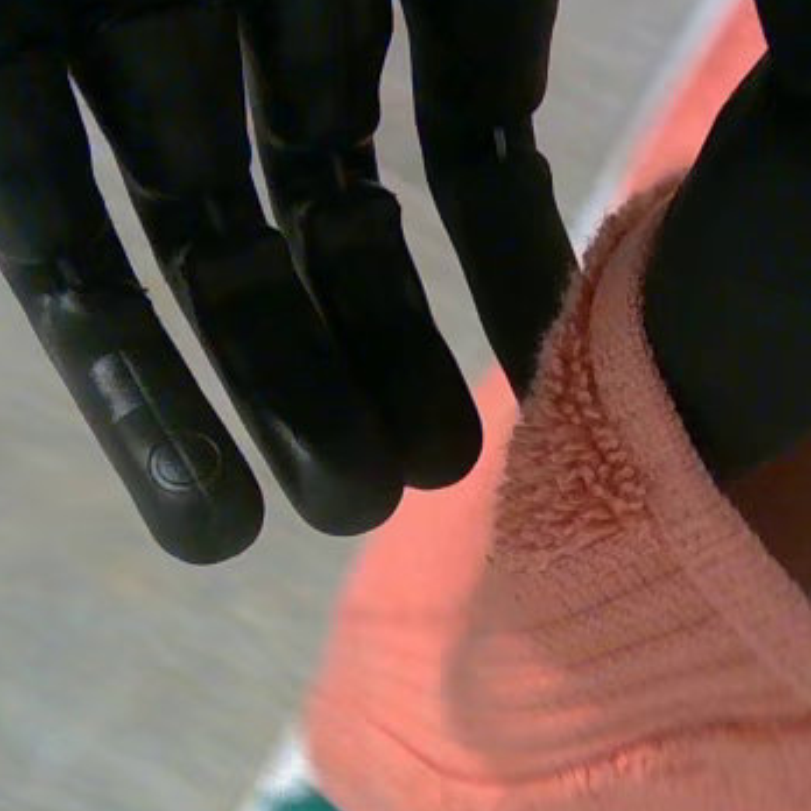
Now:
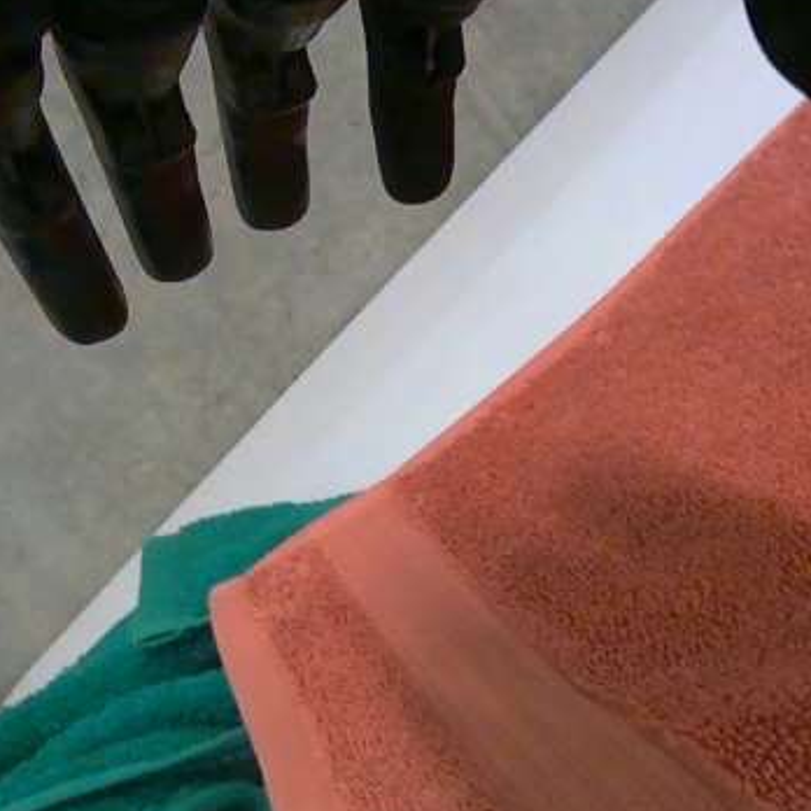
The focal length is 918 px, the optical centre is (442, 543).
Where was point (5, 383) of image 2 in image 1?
[105, 651]
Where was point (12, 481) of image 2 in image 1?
[130, 744]
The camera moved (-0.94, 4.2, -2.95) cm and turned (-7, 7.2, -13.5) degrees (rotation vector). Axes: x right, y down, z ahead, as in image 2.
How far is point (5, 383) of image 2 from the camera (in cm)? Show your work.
In image 1: (105, 651)
Lens distortion: small
Corrected for the turn = (105, 651) rotated by (7, -7.2, 13.5) degrees = (-35, 442)
Shift in y = 442 - 383 = 59 px
Pixels from centre = 442 - 543 = -101 px
Depth = (focal length · move down - pixels from centre · move ahead) / shift = (918 · 4.2 - (-101) · (-2.95)) / 59 = (3855.6 - 297.95) / 59 = 3557.65 / 59 = 60.3 cm
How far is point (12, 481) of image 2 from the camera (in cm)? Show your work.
In image 1: (130, 744)
Lens distortion: small
Corrected for the turn = (130, 744) rotated by (7, -7.2, 13.5) degrees = (-26, 543)
Shift in y = 543 - 481 = 62 px
Pixels from centre = 543 - 543 = 0 px
Depth = (focal length · move down - pixels from centre · move ahead) / shift = (918 · 4.2 - 0 · (-2.95)) / 62 = (3855.6 - 0) / 62 = 3855.6 / 62 = 62.2 cm
